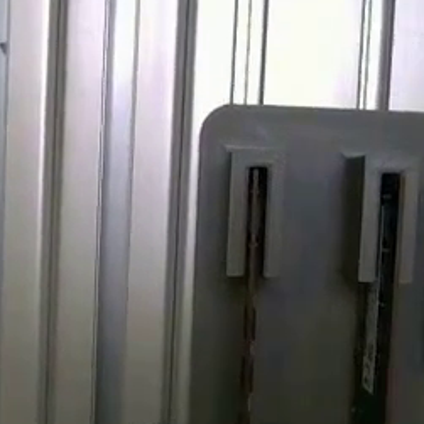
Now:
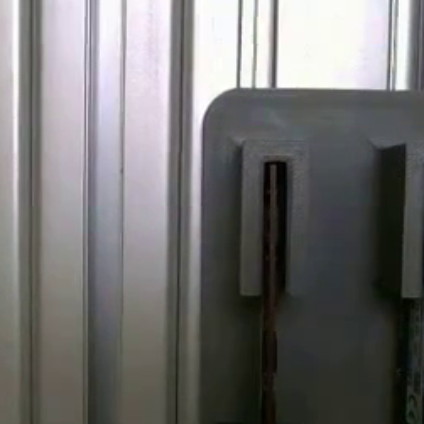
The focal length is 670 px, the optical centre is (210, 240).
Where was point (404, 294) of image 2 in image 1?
[360, 279]
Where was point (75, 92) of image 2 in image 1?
[93, 105]
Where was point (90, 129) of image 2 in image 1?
[105, 136]
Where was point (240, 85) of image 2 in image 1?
[233, 101]
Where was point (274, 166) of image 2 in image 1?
[257, 170]
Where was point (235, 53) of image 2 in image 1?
[229, 75]
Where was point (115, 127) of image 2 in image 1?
[126, 135]
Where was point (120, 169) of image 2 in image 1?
[130, 171]
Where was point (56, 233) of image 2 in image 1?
[74, 224]
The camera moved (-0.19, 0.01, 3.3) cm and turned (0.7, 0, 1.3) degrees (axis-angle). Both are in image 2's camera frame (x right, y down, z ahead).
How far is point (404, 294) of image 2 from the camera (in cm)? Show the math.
Match in image 1: (360, 279)
Lens distortion: small
Without the rotation = (360, 279) rotated by (-0.7, 0, -1.3) degrees = (361, 284)
Disparity in x = 361 − 404 = -43 px
Pixels from centre = 361 − 210 = 151 px
Depth = (focal length × move right − pixels from centre × move ahead) ÷ disparity = (670 × (-0.19) − 151 × 3.3) ÷ (-43) = (-127.3 − 498.3) ÷ (-43) = -625.6 ÷ (-43) = 14.5 cm
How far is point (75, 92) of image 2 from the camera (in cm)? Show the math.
Match in image 1: (93, 105)
Lens distortion: small
Without the rotation = (93, 105) rotated by (-0.7, 0, -1.3) degrees = (90, 116)
Disparity in y = 116 − 92 = 24 px
Pixels from centre = 116 − 240 = -124 px
Depth = (focal length × move down − pixels from centre × move ahead) ÷ disparity = (670 × 0.01 − (-124) × 3.3) ÷ 24 = (6.7 − (-409.2)) ÷ 24 = 415.9 ÷ 24 = 17.3 cm
